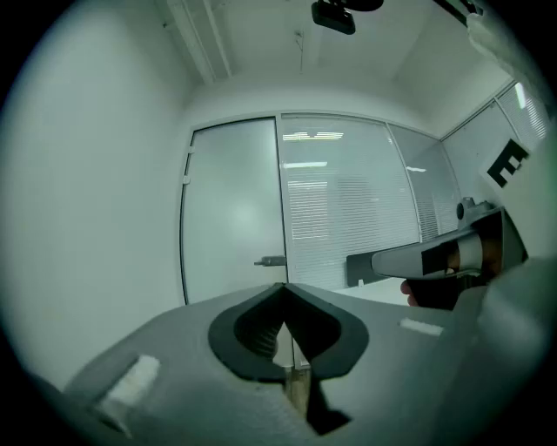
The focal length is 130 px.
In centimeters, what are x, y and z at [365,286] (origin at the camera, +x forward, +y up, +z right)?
(81.6, -48.4, 63.4)

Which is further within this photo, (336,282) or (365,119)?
(365,119)

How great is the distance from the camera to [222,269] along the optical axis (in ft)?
2.92

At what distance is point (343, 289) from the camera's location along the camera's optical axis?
0.84m

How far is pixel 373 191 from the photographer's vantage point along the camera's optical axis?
3.187ft

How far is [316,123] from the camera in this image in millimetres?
1091

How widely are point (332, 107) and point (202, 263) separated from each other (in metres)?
1.99

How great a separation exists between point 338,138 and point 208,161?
1225 mm

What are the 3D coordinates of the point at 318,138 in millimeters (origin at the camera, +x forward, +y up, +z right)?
(1056, 757, 350)

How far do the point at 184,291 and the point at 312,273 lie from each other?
1023mm

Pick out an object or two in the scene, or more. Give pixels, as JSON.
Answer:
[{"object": "seemingly distant glass door", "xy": [234, 209]}]

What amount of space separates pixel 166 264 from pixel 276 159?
125.9 cm

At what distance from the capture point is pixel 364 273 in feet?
2.75

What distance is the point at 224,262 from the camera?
2.943ft

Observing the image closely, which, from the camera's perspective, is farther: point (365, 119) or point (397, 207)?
point (365, 119)

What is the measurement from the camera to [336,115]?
1.10m

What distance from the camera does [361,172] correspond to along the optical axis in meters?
1.00
